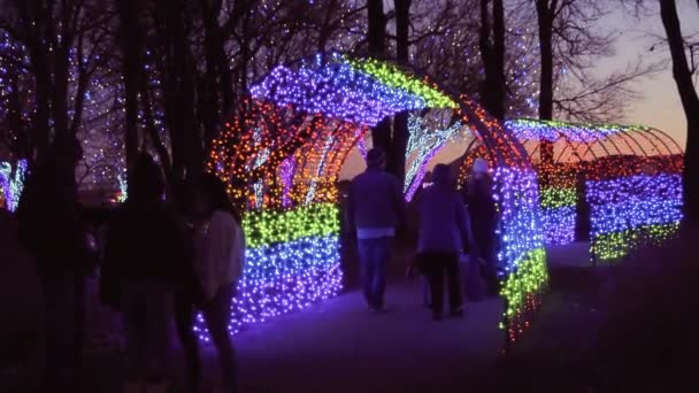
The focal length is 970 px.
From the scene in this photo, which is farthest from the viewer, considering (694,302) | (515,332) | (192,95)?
(192,95)

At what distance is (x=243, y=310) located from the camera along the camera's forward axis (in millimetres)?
10219

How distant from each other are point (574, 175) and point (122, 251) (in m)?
17.9

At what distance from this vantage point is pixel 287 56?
85.8 feet

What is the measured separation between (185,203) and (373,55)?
3.62 meters

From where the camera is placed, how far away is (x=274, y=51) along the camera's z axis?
25547 mm

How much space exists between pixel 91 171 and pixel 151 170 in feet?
126

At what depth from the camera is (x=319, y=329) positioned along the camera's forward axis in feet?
33.8

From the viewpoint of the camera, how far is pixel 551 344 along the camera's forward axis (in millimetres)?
8523

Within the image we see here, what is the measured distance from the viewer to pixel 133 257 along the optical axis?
6.19 metres

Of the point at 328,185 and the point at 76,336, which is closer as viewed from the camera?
the point at 76,336

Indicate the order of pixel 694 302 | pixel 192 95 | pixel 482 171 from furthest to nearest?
pixel 192 95 > pixel 482 171 > pixel 694 302

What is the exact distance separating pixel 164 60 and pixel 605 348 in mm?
16152

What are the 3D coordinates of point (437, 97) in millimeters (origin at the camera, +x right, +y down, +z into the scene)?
(1029, -1164, 11383)

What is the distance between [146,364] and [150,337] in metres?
0.18

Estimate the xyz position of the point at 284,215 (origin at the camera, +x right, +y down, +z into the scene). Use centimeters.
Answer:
(-75, 22, 1121)

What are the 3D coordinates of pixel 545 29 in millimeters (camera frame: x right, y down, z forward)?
(5504, -4697, 27312)

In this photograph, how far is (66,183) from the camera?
7.75 metres

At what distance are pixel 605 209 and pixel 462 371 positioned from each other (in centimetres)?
1217

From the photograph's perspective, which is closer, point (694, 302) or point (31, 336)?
point (694, 302)

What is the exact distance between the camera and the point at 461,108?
35.0ft

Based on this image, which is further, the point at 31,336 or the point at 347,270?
the point at 347,270

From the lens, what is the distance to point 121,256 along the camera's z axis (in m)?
6.23
